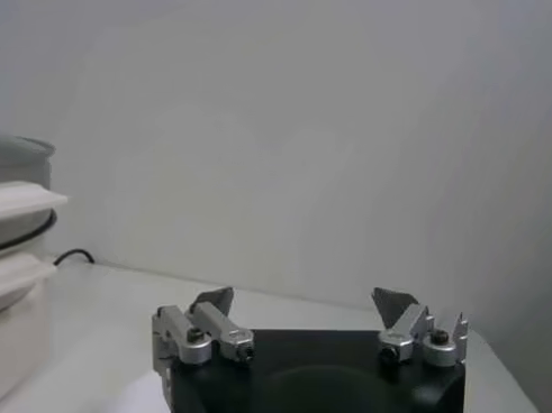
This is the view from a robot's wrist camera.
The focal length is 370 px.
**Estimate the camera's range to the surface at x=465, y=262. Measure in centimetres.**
55.4

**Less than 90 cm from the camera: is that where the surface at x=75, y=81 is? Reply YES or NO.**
YES

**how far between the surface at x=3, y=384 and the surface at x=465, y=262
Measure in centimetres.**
58.1

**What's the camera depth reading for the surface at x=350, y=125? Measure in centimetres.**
53.3

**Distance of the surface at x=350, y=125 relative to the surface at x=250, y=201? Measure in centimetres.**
19.0

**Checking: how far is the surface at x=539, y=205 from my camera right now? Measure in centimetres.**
52.3

